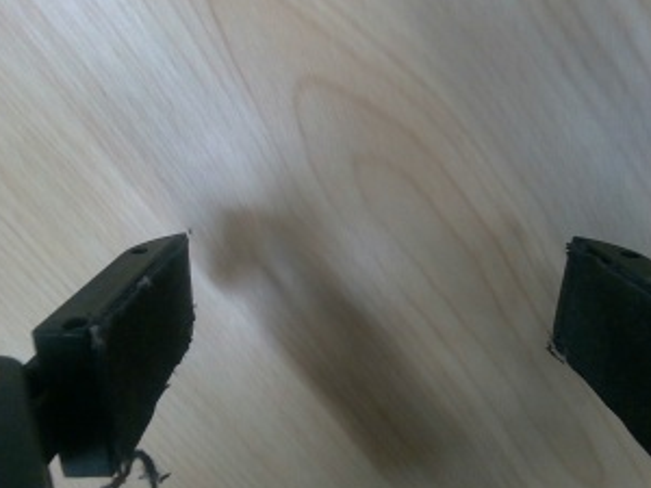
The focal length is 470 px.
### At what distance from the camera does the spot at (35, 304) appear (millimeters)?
129 millimeters

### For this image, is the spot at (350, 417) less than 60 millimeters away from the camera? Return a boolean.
false

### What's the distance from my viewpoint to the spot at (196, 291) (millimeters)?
125 millimeters

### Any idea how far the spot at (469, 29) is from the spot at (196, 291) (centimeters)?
9.2 centimeters

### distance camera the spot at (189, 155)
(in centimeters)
11.6 centimeters

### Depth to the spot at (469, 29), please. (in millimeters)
104 millimeters

